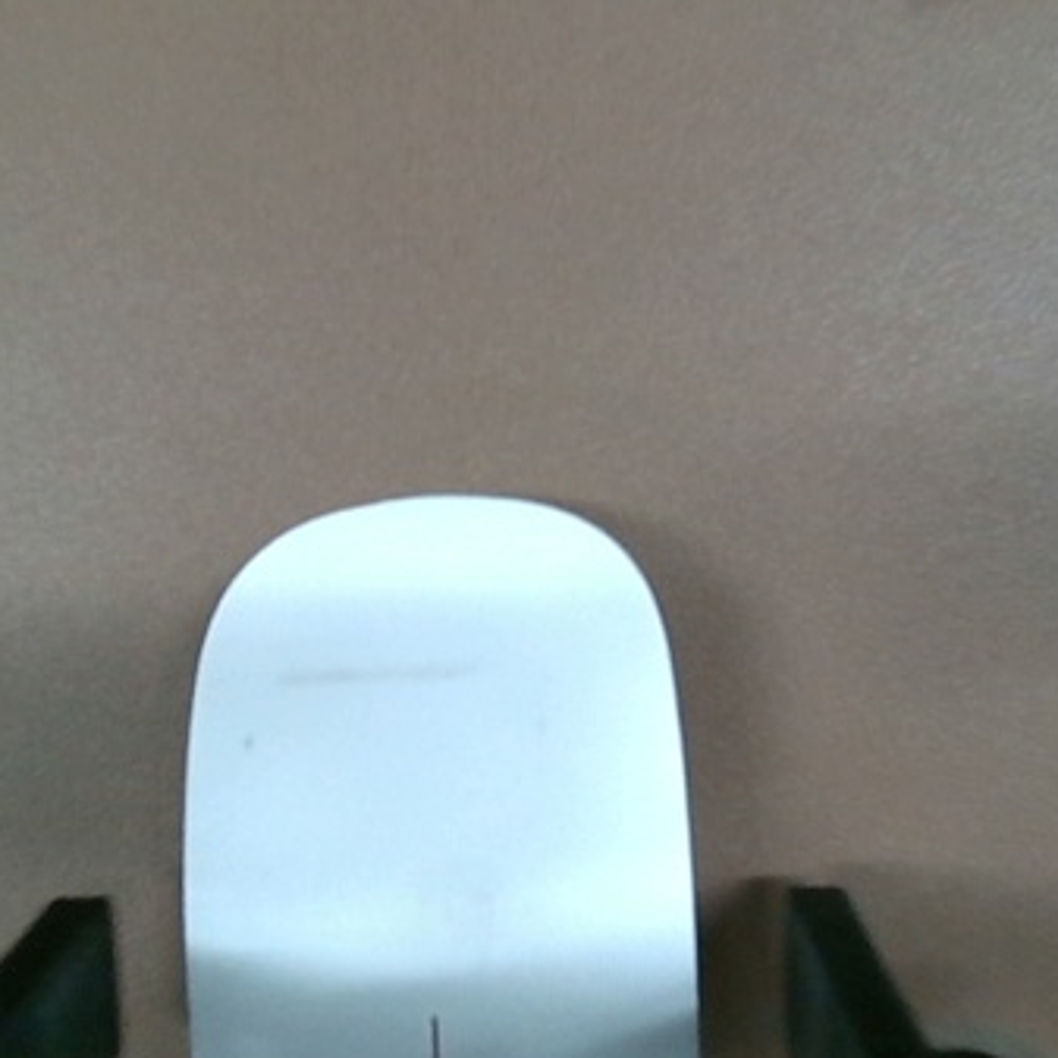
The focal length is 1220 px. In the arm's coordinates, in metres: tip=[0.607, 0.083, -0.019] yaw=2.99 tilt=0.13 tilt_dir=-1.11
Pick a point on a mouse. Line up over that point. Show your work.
Mouse: at (447, 861)
Where the gripper would land: (454, 922)
Error right in the picture ≈ 0.003 m
Error up in the picture ≈ 0.016 m
Picture right, in the arm's axes = (cos(yaw), sin(yaw)) = (cos(2.99), sin(2.99)) = (-0.989, 0.151)
Picture up, in the arm's axes = (-sin(yaw), cos(yaw)) = (-0.151, -0.989)
Move = error right × picture right + error up × picture up = 0.003 × (-0.989, 0.151) + 0.016 × (-0.151, -0.989) = (-0.005, -0.015) m
New position = tip + move = (0.607, 0.083) + (-0.005, -0.015) = (0.602, 0.068) m
Distance to move = √((-0.005)² + (-0.015)²) = 0.016 m
Lined up already (within 0.02 m)? 0.016 < 0.02, so yes
